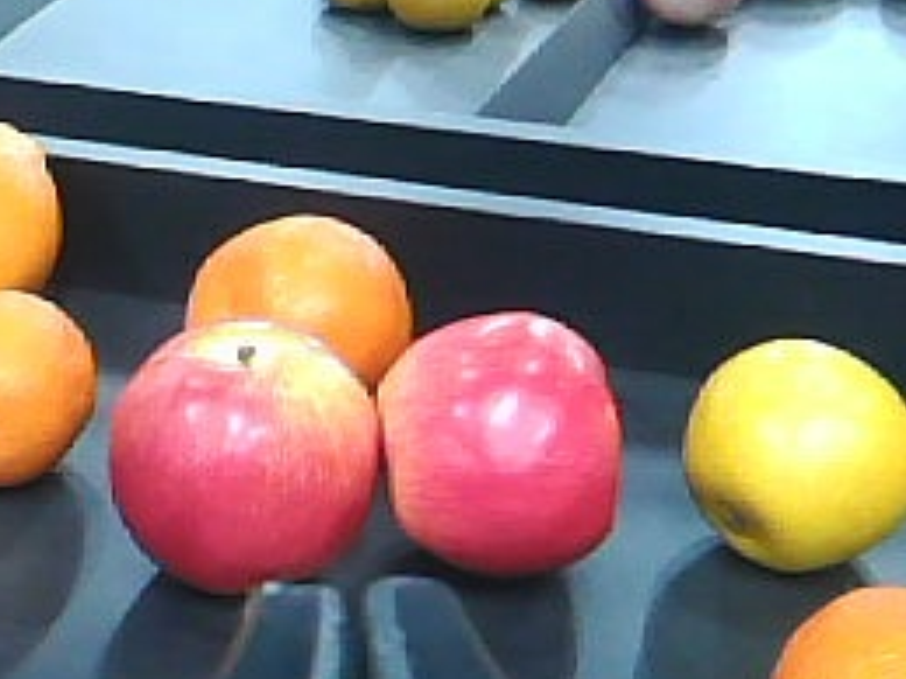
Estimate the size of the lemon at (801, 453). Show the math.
Real size: about 8.1 cm
Edges: (748, 347), (852, 553)
Size in the image = sqrt((852 - 748)^2 + (553 - 347)^2) = 231 px
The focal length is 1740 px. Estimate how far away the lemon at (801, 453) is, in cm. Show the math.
Distance from the camera = focal length * real size / size in the image = 1740 * 8.1 / 231 = 61.0 cm
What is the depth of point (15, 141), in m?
0.795
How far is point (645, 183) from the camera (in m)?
0.871
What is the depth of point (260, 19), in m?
1.306
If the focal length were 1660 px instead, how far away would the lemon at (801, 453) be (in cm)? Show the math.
Distance from the camera = focal length * real size / size in the image = 1660 * 8.1 / 231 = 58.2 cm
